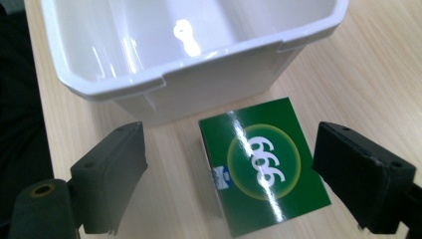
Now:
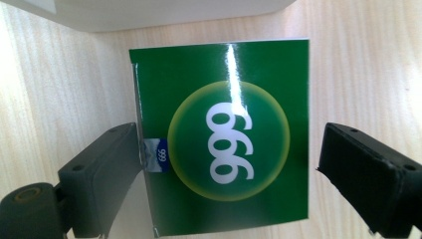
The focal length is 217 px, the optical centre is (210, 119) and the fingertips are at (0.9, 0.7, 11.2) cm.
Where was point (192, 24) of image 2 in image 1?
[215, 109]
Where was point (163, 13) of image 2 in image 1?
[201, 103]
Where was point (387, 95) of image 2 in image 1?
[358, 124]
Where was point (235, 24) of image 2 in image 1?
[241, 103]
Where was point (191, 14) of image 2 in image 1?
[216, 102]
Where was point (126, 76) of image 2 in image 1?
[177, 151]
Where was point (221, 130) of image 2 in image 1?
[257, 153]
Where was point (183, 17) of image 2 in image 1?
[211, 104]
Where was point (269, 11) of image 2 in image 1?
[260, 91]
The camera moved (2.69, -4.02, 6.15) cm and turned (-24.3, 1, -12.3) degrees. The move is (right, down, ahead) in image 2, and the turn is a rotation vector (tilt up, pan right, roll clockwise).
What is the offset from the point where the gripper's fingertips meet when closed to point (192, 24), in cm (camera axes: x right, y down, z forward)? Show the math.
Match in image 1: (215, 109)
Lens distortion: small
Without the rotation = (215, 109) rotated by (24.3, -1, 12.3) degrees = (225, 11)
Shift in x = 225 - 192 = 33 px
Pixels from centre = 225 - 210 = 15 px
Depth = (focal length × move right - pixels from centre × move ahead) / shift = (217 × 2.69 - 15 × 6.15) / 33 = (583.73 - 92.25) / 33 = 491.48 / 33 = 14.9 cm
Right of the camera = (x - centre x) × depth / focal length = (192 - 210) × 14.9 / 217 = -1.2 cm
Down from the camera = (y - centre y) × depth / focal length = (24 - 119) × 14.9 / 217 = -6.5 cm
From the fingertips = (right, down, depth) - fingertips = (-1.2, -6.5, 14.9) - (0.9, 0.7, 11.2) = (-2.1, -7.2, 3.7) cm
Between the fingers? no
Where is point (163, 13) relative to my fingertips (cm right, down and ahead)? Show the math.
Match in image 1: (201, 103)
Lens distortion: small
Without the rotation = (201, 103) rotated by (24.3, -1, 12.3) degrees = (211, -1)
Shift in x = 211 - 163 = 48 px
Pixels from centre = 211 - 210 = 1 px
Depth = (focal length × move right - pixels from centre × move ahead) / shift = (217 × 2.69 - 1 × 6.15) / 48 = (583.73 - 6.15) / 48 = 577.58 / 48 = 12.0 cm
Right of the camera = (x - centre x) × depth / focal length = (163 - 210) × 12.0 / 217 = -2.6 cm
Down from the camera = (y - centre y) × depth / focal length = (13 - 119) × 12.0 / 217 = -5.9 cm
From the fingertips = (right, down, depth) - fingertips = (-2.6, -5.9, 12.0) - (0.9, 0.7, 11.2) = (-3.5, -6.6, 0.8) cm
Between the fingers? no
